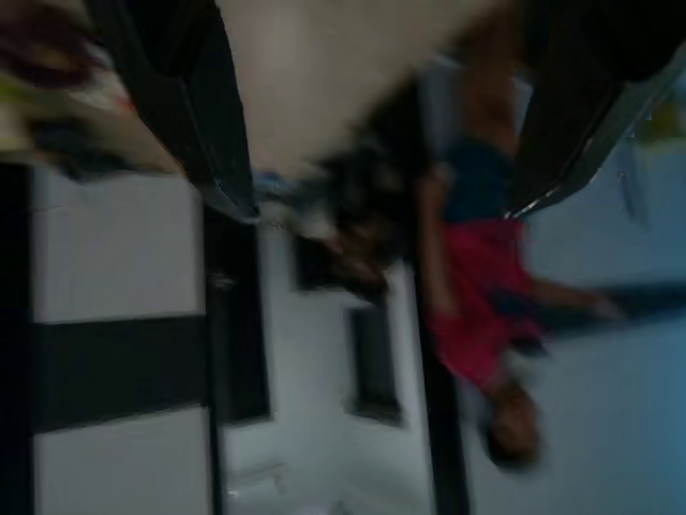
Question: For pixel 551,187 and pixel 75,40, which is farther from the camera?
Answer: pixel 75,40

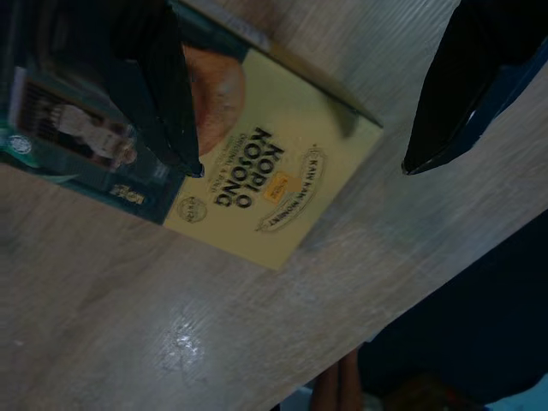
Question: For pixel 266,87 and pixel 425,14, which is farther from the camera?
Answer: pixel 425,14

